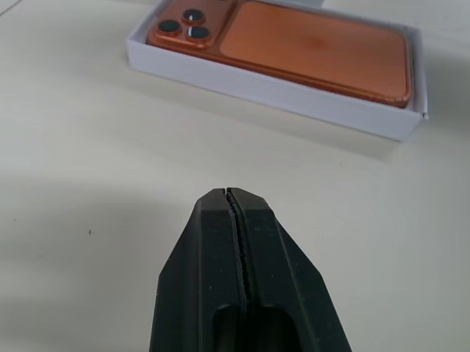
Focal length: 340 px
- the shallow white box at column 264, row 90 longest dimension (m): 0.18
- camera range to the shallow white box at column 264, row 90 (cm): 20
